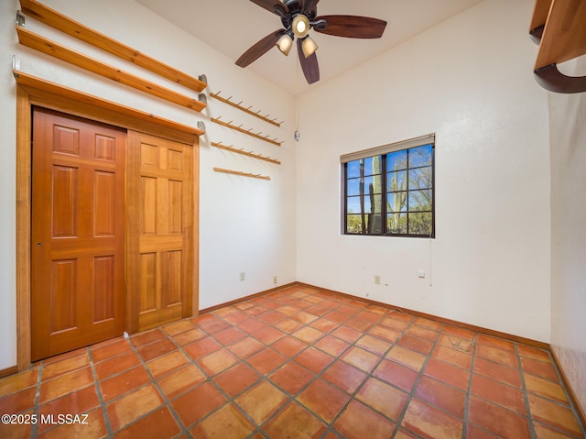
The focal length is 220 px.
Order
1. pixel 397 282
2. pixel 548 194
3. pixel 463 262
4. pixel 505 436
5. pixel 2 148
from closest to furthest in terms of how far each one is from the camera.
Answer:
1. pixel 505 436
2. pixel 2 148
3. pixel 548 194
4. pixel 463 262
5. pixel 397 282

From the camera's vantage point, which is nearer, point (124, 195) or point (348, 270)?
point (124, 195)

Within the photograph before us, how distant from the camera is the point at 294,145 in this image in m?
4.04

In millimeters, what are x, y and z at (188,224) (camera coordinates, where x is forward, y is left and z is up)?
(2697, 1270, -55)

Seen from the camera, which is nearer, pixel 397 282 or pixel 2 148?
pixel 2 148

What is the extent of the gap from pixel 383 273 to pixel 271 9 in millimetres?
3001

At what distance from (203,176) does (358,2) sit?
2.50 meters

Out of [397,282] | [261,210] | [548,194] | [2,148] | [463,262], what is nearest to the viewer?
[2,148]

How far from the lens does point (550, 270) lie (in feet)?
6.46

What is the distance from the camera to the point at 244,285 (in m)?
3.24

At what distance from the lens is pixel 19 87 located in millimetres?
1694

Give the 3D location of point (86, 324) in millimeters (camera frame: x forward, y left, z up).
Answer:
(2049, 1900, -969)

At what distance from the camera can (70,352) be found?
6.43 feet

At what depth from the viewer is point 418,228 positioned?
280 centimetres

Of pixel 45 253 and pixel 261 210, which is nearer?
pixel 45 253

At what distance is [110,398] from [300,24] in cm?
299

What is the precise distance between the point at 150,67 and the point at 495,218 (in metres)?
3.86

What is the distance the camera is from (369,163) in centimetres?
327

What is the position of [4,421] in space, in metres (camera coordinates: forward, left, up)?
(1.29, 1.67, -1.16)

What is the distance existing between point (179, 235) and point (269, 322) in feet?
4.80

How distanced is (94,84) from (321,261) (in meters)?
3.42

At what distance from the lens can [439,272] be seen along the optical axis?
100 inches

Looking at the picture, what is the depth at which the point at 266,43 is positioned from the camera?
204 cm
